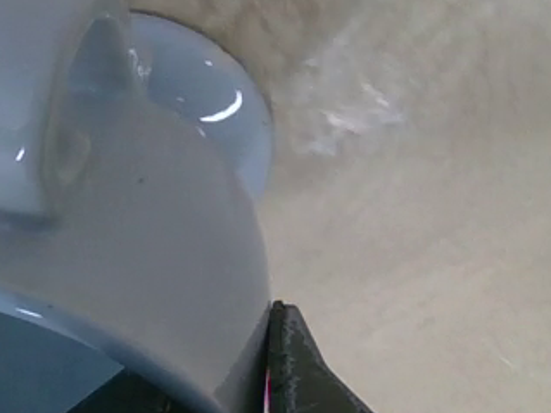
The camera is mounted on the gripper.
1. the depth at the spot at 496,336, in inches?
8.7 in
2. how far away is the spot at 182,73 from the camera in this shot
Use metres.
0.169 m
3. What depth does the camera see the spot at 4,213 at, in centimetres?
9.2 cm
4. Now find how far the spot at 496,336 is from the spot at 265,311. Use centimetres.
11.5 cm
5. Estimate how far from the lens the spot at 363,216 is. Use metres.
0.197 m
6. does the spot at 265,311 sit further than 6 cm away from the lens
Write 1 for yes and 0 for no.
1
